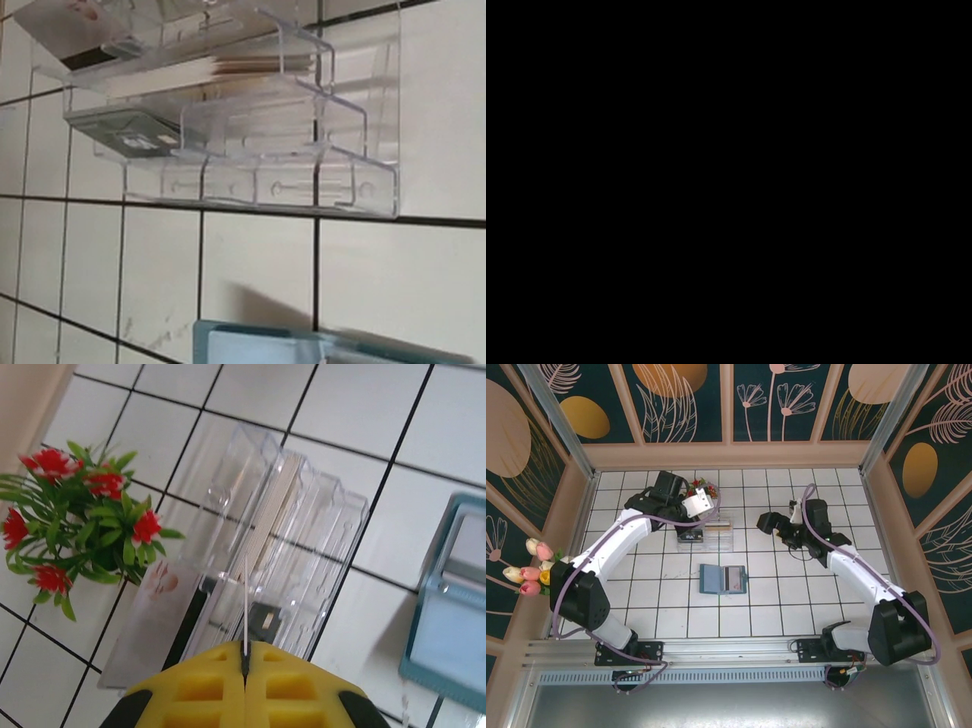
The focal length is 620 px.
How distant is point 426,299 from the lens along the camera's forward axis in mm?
271

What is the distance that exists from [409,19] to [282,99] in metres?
0.088

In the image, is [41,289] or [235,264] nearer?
[235,264]

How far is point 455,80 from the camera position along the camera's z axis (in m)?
0.260

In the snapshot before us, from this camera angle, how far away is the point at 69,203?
0.549 meters

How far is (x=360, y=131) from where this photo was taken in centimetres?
29.9

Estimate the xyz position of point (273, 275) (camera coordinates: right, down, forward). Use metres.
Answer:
(0.017, 0.050, 0.347)

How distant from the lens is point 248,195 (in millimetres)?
363

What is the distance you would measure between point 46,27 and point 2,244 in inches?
14.98

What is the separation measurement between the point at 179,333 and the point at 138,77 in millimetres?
203

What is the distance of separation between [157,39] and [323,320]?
0.166 metres

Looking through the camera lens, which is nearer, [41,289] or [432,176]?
[432,176]

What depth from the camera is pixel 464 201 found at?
0.257 meters

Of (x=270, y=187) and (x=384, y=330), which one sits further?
(x=270, y=187)

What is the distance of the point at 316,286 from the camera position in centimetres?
32.2

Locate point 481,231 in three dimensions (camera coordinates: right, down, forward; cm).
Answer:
(9.7, 2.0, 25.1)

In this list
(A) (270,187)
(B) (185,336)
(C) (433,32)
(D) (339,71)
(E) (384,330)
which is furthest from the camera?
(B) (185,336)

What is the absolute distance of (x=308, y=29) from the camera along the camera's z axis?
329 mm

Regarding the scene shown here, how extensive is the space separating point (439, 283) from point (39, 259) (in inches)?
16.61

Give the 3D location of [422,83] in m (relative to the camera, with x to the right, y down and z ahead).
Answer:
(0.081, -0.044, 0.273)

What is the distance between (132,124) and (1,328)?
0.409 metres

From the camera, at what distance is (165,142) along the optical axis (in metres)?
0.346

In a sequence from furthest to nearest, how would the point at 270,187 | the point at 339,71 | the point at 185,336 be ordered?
1. the point at 185,336
2. the point at 270,187
3. the point at 339,71
